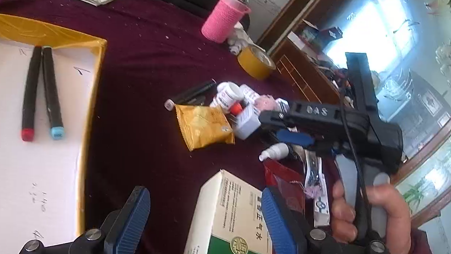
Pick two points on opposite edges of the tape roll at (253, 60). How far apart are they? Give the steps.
Real span ~ 10.2 cm
Opposite edges: (243, 49), (269, 75)
Span in pixels = sqrt((269 - 243)**2 + (75 - 49)**2) = 37 px
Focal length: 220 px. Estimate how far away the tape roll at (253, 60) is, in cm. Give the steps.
Distance from the camera = focal length * real span / span in pixels = 220 * 10.2 / 37 = 60.6 cm
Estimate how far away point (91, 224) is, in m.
0.150
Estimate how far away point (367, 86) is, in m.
0.184
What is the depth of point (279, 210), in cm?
9.2
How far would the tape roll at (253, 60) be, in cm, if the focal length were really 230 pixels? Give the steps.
Distance from the camera = focal length * real span / span in pixels = 230 * 10.2 / 37 = 63.4 cm
